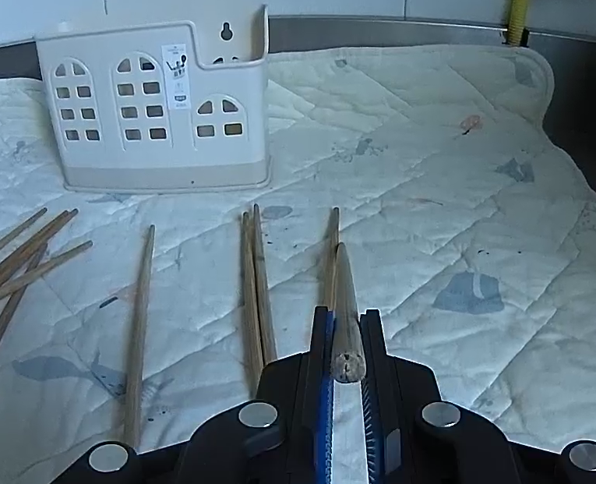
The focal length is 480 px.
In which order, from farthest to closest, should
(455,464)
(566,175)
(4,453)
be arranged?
1. (566,175)
2. (4,453)
3. (455,464)

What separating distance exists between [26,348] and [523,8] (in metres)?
0.535

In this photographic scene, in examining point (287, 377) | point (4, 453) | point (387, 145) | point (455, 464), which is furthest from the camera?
point (387, 145)

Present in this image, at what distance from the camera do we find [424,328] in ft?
0.862

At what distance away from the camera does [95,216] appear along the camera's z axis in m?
0.367

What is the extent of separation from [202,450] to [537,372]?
0.709 feet

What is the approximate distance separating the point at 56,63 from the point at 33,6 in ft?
0.715

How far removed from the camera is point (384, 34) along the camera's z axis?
1.478 feet

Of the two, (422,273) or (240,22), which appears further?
(240,22)

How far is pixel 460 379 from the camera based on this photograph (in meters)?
0.232

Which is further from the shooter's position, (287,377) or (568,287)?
(568,287)

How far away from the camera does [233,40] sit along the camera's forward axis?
37.8 centimetres

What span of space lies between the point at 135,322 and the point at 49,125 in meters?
0.354

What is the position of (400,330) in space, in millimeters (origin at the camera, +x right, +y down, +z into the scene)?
(57, 51, 263)

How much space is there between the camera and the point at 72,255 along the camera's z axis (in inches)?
12.86

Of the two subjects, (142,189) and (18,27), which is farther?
(18,27)

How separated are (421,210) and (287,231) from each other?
0.342ft

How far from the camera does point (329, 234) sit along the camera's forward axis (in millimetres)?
340

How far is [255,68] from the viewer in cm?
34.2

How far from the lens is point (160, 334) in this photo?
10.51 inches

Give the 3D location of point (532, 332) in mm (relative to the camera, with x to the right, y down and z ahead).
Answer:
(134, 55, 252)

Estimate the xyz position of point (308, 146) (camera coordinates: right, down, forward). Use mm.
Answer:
(10, -93, 459)

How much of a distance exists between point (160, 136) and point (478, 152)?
11.58 inches
